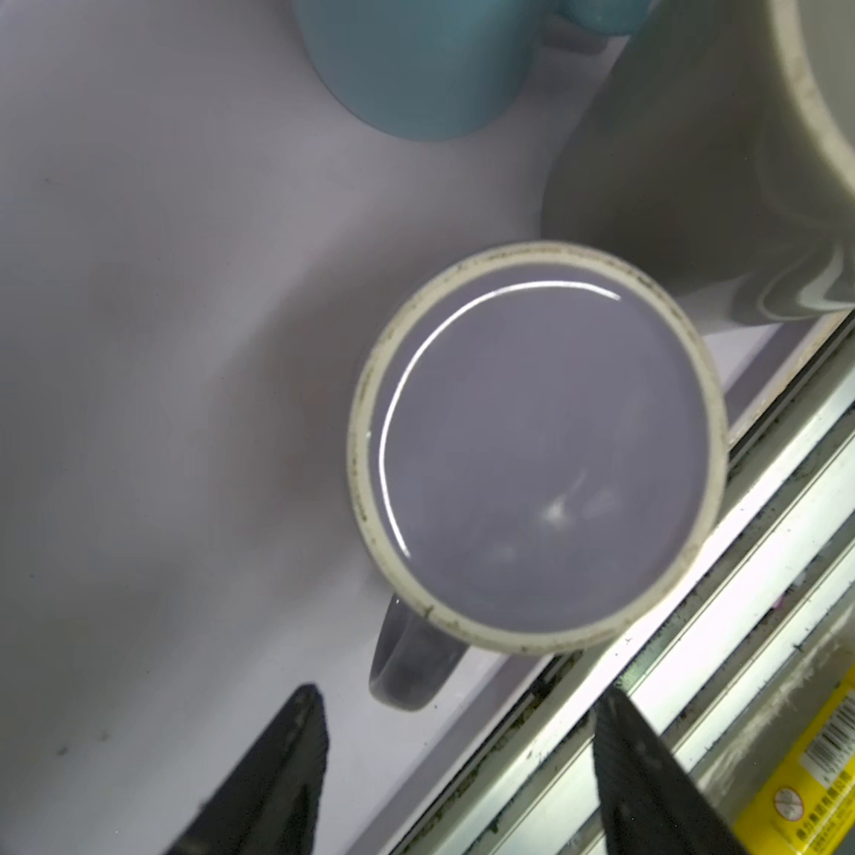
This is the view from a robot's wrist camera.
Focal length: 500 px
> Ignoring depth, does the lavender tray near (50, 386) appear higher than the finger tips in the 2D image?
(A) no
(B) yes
B
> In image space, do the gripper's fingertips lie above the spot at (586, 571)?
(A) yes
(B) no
B
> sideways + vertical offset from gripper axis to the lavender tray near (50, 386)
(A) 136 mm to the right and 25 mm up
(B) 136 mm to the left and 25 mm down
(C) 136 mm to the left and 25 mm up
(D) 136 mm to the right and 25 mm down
C
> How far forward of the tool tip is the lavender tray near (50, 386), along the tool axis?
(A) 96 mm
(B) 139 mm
A
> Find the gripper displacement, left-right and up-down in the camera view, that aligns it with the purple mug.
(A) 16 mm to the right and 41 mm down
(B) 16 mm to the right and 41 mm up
B
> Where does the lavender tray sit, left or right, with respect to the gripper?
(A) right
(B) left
B
